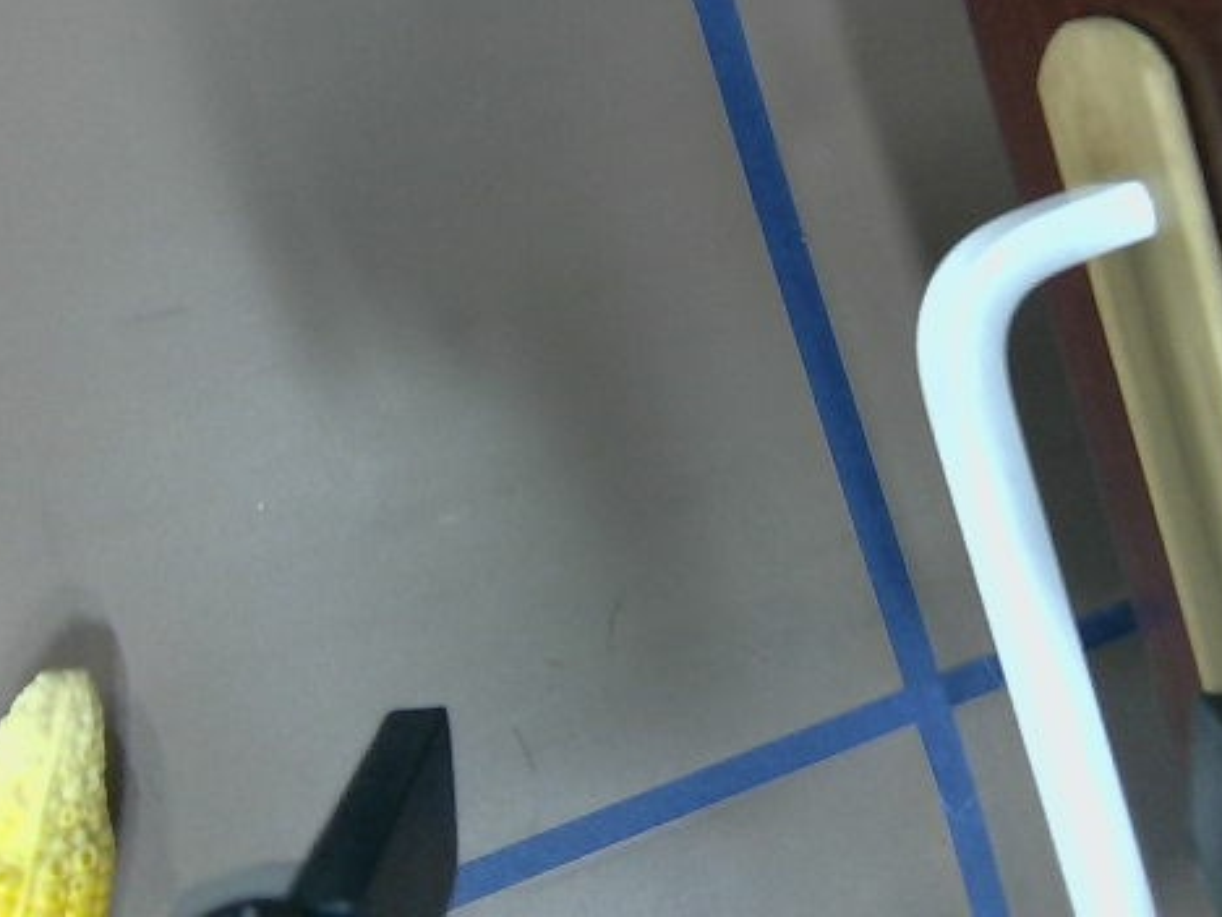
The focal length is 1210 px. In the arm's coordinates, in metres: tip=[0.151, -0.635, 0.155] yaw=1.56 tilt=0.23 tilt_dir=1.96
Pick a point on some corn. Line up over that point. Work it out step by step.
Corn: at (16, 845)
Spot straight below the gripper: (652, 520)
Gap right in the image ≈ -0.133 m
Gap up in the image ≈ -0.050 m
Image right, in the arm's axes = (cos(yaw), sin(yaw)) = (cos(1.56), sin(1.56)) = (0.011, 1.000)
Image up, in the arm's axes = (-sin(yaw), cos(yaw)) = (-1.000, 0.011)
Move = gap right * image right + gap up * image up = -0.133 * (0.011, 1.000) + (-0.050) * (-1.000, 0.011) = (0.049, -0.134) m
New position = tip + move = (0.151, -0.635) + (0.049, -0.134) = (0.200, -0.769) m
Distance to move = sqrt(0.049^2 + (-0.134)^2) = 0.143 m
Lined up before moving (within 0.02 m)? 0.143 >= 0.02, so no
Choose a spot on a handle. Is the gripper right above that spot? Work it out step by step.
Handle: at (975, 296)
Spot straight below the gripper: (652, 520)
Gap right in the image ≈ 0.018 m
Gap up in the image ≈ 0.057 m
Image right, in the arm's axes = (cos(yaw), sin(yaw)) = (cos(1.56), sin(1.56)) = (0.011, 1.000)
Image up, in the arm's axes = (-sin(yaw), cos(yaw)) = (-1.000, 0.011)
Move = gap right * image right + gap up * image up = 0.018 * (0.011, 1.000) + 0.057 * (-1.000, 0.011) = (-0.057, 0.019) m
New position = tip + move = (0.151, -0.635) + (-0.057, 0.019) = (0.094, -0.616) m
Distance to move = sqrt((-0.057)^2 + 0.019^2) = 0.060 m
Lined up (within 0.02 m)? 0.060 >= 0.02, so no
